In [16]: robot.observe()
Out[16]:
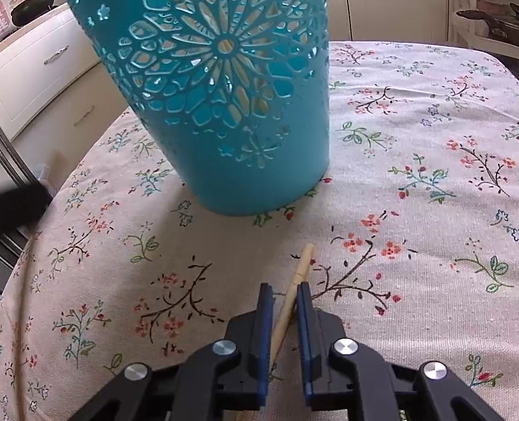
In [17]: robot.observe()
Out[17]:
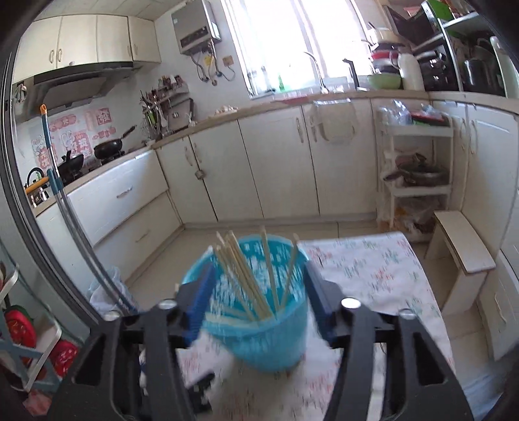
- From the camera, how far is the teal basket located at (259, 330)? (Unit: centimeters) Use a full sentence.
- The photo places the teal basket located at (259, 330) at a depth of 13.5 centimeters.
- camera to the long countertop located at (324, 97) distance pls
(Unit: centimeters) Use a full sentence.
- The long countertop located at (324, 97) sits 82.8 centimeters from the camera.
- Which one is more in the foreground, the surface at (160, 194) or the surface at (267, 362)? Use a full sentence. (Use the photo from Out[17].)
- When the surface at (160, 194) and the surface at (267, 362) are compared by distance to the camera, the closer is the surface at (267, 362).
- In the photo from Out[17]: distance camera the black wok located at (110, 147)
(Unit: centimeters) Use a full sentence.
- The estimated depth of the black wok located at (110, 147) from the camera is 113.1 centimeters.
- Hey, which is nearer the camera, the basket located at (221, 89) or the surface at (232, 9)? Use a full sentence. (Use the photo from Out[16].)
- When the basket located at (221, 89) and the surface at (232, 9) are compared by distance to the camera, the closer is the surface at (232, 9).
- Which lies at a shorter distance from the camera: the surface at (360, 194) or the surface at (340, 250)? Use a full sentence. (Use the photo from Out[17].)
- Checking the surface at (360, 194) against the surface at (340, 250), the one with less depth is the surface at (340, 250).
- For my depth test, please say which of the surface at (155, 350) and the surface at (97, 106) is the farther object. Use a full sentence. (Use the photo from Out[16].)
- Comparing the surface at (97, 106) and the surface at (155, 350), the more distant object is the surface at (97, 106).
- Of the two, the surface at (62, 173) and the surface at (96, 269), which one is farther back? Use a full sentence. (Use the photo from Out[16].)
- Of the surface at (62, 173) and the surface at (96, 269), the more distant from the viewpoint is the surface at (62, 173).
